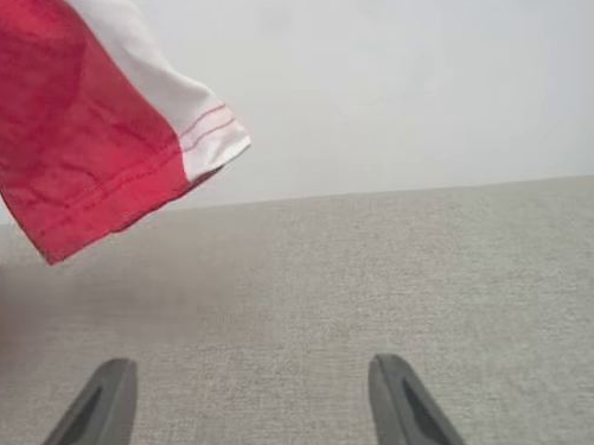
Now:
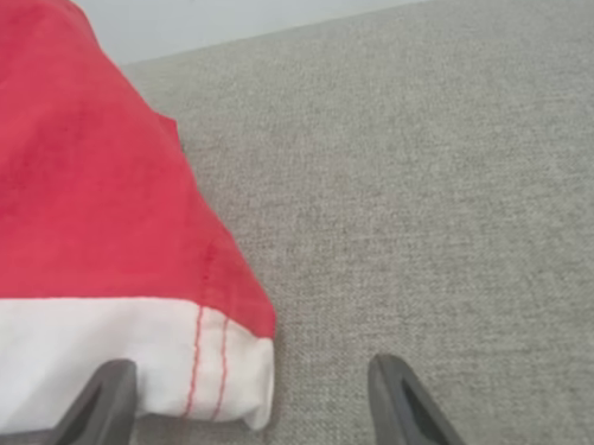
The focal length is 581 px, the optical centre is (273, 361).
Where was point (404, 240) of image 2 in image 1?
[294, 379]
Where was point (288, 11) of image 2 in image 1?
[241, 180]
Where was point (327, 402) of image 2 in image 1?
out of view
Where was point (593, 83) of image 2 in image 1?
[425, 283]
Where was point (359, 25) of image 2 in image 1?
[287, 216]
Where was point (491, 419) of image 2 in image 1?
out of view
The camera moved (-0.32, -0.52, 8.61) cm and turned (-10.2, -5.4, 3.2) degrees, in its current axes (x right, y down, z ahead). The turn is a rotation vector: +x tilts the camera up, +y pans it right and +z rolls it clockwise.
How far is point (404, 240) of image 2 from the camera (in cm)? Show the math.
In image 1: (294, 379)
Lens distortion: small
With the camera's turn undone = (294, 379) rotated by (10.2, 5.4, -3.2) degrees = (348, 272)
Parallax in x = 348 - 404 = -56 px
Pixels from centre = 348 - 273 = 75 px
Depth = (focal length * move right - pixels from centre * move ahead) / parallax = (581 * (-0.32) - 75 * 8.61) / (-56) = (-185.92 - 645.75) / (-56) = -831.67 / (-56) = 14.9 cm
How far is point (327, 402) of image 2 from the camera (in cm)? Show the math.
In image 1: out of view, so can't triangulate
Estimated depth ~ 11.9 cm
